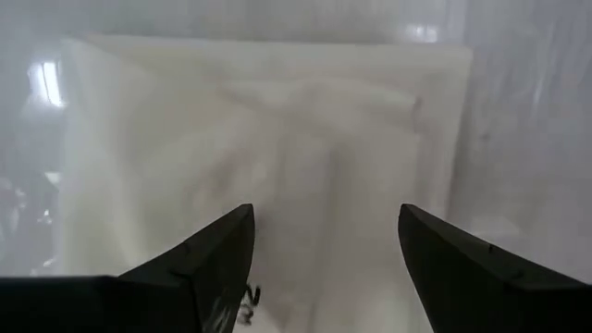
What is the depth value of the spot at pixel column 15, row 35?
Answer: 5.2 in
What is the depth value of the spot at pixel column 170, row 189?
Answer: 5.1 in
What is the depth value of the spot at pixel column 488, row 172?
Answer: 4.4 in
What is the depth value of the spot at pixel column 119, row 187?
Answer: 5.3 in
What is the depth value of the spot at pixel column 199, row 45?
Answer: 4.6 in
